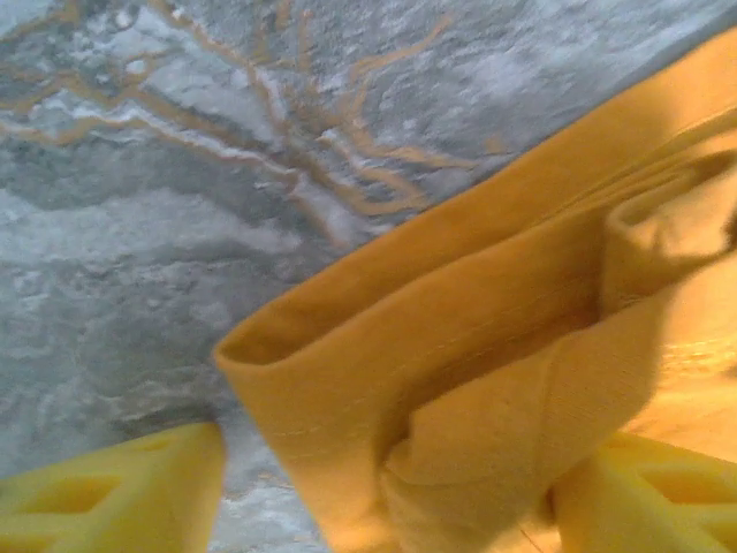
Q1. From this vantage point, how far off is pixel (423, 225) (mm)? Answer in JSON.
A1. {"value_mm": 89}

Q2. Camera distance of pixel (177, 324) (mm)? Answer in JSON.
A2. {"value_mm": 85}

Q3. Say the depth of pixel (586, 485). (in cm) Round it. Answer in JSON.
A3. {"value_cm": 8}

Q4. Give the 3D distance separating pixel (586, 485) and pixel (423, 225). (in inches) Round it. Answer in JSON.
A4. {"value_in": 2}

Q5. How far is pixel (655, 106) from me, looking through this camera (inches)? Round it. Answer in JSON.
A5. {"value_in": 4}

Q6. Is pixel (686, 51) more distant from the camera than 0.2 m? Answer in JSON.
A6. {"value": false}

